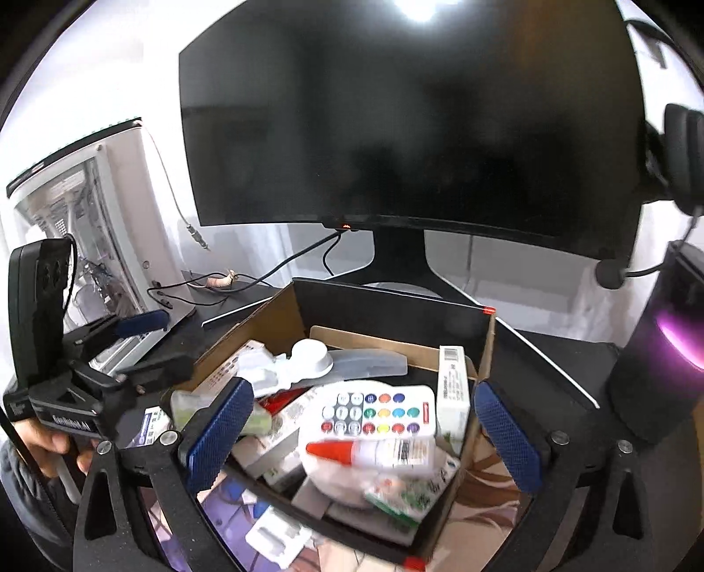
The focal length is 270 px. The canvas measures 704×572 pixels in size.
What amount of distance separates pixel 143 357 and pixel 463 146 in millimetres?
610

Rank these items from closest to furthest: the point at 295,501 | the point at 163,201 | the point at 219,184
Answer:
the point at 295,501 < the point at 219,184 < the point at 163,201

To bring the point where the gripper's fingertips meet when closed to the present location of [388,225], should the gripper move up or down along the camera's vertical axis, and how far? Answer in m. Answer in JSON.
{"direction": "up", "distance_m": 0.122}

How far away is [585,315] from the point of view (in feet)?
1.41

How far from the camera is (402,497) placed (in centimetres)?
14.1

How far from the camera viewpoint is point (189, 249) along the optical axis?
2.974ft

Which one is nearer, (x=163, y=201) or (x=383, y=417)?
(x=383, y=417)

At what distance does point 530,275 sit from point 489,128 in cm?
36.1

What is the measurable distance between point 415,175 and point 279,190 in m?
0.18

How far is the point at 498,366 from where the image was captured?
1.030 ft

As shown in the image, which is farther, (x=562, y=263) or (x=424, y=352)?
(x=562, y=263)

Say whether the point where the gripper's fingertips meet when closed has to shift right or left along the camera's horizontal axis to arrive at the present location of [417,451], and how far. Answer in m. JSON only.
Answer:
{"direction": "right", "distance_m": 0.031}

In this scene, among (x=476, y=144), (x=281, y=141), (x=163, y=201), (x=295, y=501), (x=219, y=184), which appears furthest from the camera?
(x=163, y=201)

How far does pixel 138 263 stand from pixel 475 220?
54.1 cm

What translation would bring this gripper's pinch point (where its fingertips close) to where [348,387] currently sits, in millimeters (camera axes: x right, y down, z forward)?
(-13, 27, 72)

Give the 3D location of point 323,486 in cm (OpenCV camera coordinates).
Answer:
(-2.8, 12.6, 15.5)

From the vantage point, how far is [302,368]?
22.9 cm

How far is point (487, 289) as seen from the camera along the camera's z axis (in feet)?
1.69

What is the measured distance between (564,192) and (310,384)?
0.974 feet

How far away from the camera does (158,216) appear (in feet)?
1.29

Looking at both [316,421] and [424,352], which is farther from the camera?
[424,352]

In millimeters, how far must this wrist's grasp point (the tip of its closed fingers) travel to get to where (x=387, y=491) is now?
87

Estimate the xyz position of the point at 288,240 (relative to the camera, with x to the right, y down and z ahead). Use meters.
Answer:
(-0.201, -0.173, 0.683)

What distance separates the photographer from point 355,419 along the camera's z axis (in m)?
0.18

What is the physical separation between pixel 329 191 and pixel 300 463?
0.926 feet

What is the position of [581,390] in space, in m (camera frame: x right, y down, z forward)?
(0.263, 0.103, 0.237)

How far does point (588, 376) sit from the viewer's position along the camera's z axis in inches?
10.41
